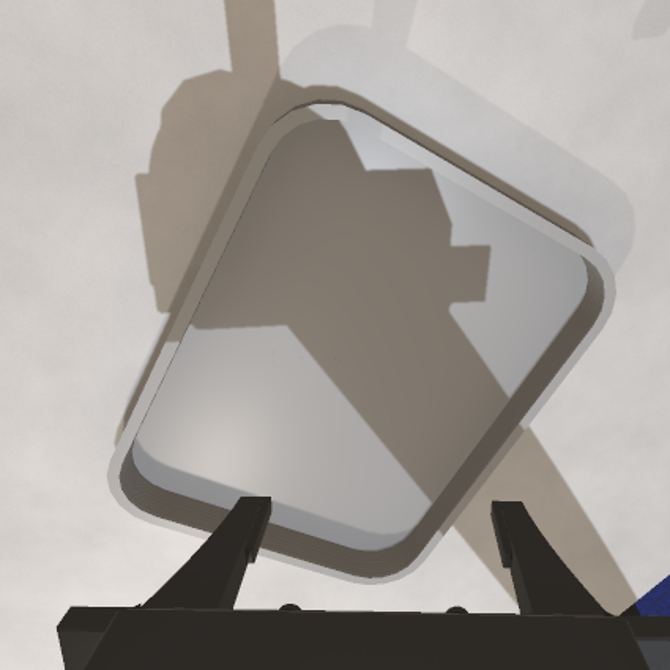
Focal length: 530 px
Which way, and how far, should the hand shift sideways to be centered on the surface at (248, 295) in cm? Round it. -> Left: 6 centimeters
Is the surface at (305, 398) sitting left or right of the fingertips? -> Left
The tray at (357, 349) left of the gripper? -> Yes
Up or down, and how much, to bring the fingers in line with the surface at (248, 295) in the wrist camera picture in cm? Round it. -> Up: 4 centimeters
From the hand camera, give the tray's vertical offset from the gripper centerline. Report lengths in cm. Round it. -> Up: 1 centimeter
